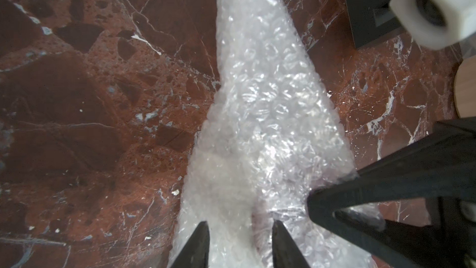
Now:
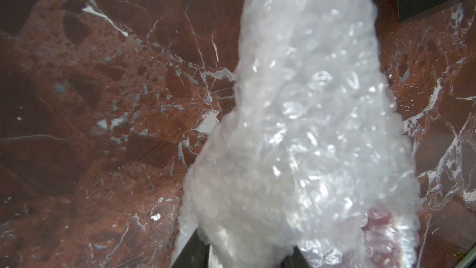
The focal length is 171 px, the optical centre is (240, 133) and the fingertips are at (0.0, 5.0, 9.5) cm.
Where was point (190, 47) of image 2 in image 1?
[204, 63]
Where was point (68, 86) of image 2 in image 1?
[117, 88]
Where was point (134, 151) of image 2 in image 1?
[161, 138]
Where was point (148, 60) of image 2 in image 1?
[174, 71]
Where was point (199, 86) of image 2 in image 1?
[210, 91]
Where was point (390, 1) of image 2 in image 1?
[347, 35]
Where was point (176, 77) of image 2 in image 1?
[193, 84]
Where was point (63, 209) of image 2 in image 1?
[105, 182]
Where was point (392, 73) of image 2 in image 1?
[354, 86]
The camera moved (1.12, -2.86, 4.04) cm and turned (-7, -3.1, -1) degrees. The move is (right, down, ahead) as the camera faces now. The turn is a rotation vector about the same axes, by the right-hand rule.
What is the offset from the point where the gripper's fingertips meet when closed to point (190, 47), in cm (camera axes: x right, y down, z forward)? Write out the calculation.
Same point in image 1: (204, 63)
Lens distortion: small
Without the rotation = (204, 63) rotated by (7, 3.1, 1) degrees = (213, 37)
Disparity in x = 213 − 190 = 23 px
Pixels from centre = 213 − 240 = -27 px
Depth = (focal length × move right − pixels from centre × move ahead) / disparity = (171 × 1.12 − (-27) × 4.04) / 23 = (191.52 − (-109.08)) / 23 = 300.6 / 23 = 13.1 cm
Right of the camera ≈ -3.8 cm
Down from the camera ≈ -6.1 cm
From the fingertips = (right, down, depth) − fingertips = (-3.8, -6.1, 13.1) − (0.0, 5.0, 9.5) = (-3.8, -11.1, 3.6) cm
Between the fingers? no
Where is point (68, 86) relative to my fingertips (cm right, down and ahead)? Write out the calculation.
Same point in image 1: (117, 88)
Lens distortion: small
Without the rotation = (117, 88) rotated by (7, 3.1, 1) degrees = (127, 65)
Disparity in x = 127 − 68 = 59 px
Pixels from centre = 127 − 240 = -113 px
Depth = (focal length × move right − pixels from centre × move ahead) / disparity = (171 × 1.12 − (-113) × 4.04) / 59 = (191.52 − (-456.52)) / 59 = 648.04 / 59 = 11.0 cm
Right of the camera ≈ -11.1 cm
Down from the camera ≈ -2.8 cm
From the fingertips = (right, down, depth) − fingertips = (-11.1, -2.8, 11.0) − (0.0, 5.0, 9.5) = (-11.1, -7.8, 1.5) cm
Between the fingers? no
